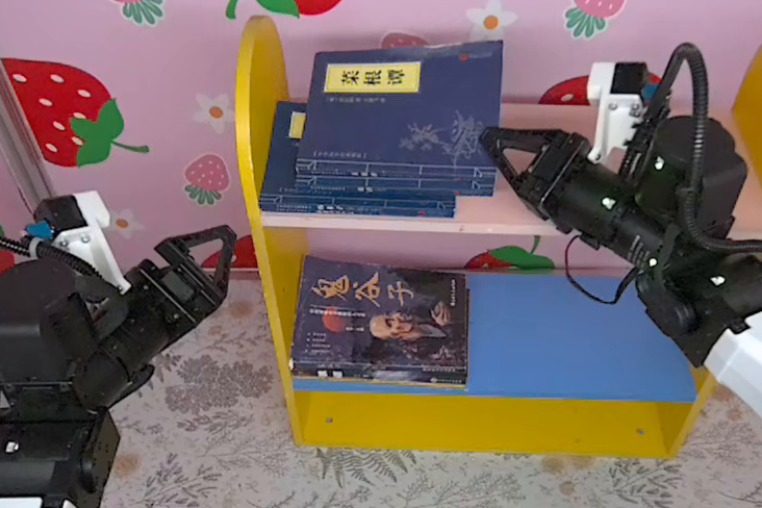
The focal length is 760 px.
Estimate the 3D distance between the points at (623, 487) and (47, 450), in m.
0.733
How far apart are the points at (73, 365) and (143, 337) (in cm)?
7.6
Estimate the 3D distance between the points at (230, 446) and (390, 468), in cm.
22.3
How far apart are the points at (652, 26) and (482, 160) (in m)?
0.457
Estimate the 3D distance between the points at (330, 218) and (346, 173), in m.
0.044
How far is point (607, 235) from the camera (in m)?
0.623
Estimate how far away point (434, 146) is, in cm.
69.9
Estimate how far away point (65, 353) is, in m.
0.515
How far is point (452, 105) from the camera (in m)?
0.705
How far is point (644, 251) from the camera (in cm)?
60.6
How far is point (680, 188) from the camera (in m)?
0.526
